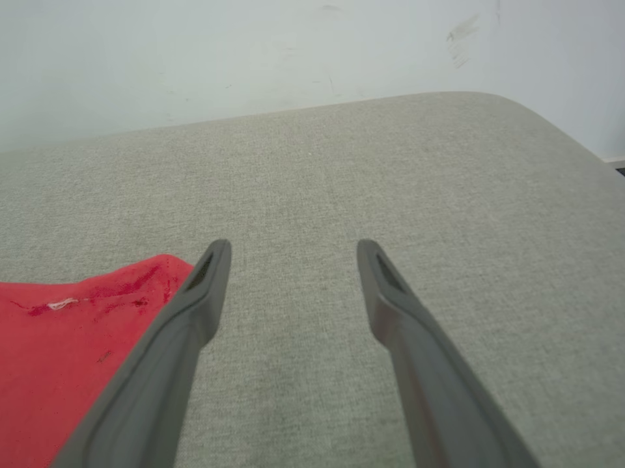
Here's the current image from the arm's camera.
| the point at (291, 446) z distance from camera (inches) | 5.3 |
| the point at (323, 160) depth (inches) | 10.9 |
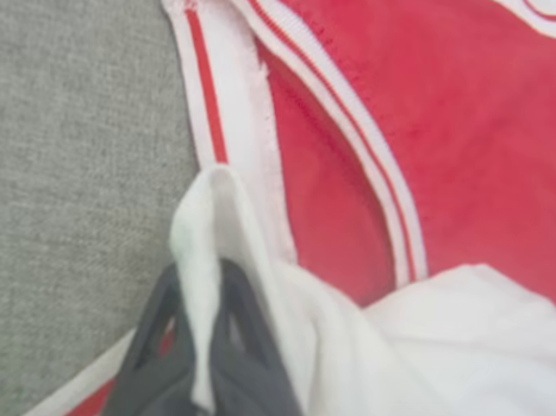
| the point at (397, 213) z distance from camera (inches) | 6.0 |
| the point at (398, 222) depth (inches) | 6.0 |
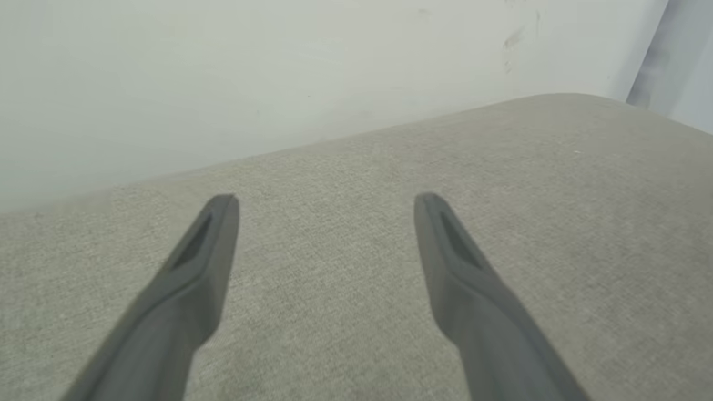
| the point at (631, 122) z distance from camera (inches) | 18.3 |
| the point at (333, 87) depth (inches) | 21.5 |
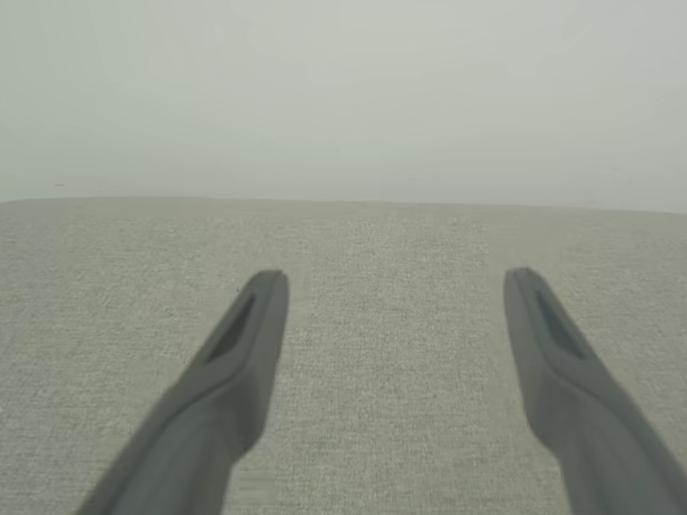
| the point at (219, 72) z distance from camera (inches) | 24.0 |
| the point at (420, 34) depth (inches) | 22.4 |
